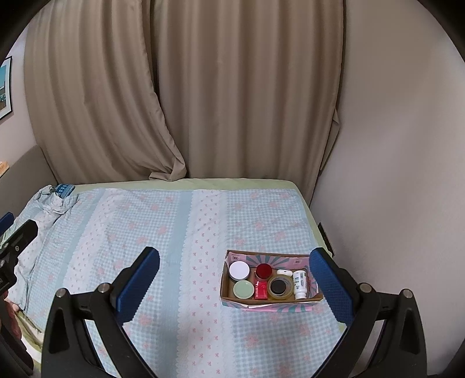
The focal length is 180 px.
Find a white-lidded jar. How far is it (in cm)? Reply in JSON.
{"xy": [239, 269], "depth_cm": 54.3}
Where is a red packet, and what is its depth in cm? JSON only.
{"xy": [261, 290], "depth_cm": 50.5}
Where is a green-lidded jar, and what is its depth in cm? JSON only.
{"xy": [243, 289], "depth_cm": 50.5}
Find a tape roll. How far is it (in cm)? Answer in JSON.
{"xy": [280, 287], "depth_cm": 50.6}
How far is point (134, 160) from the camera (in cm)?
90.8
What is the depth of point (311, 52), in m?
0.522
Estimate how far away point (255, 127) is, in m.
0.841
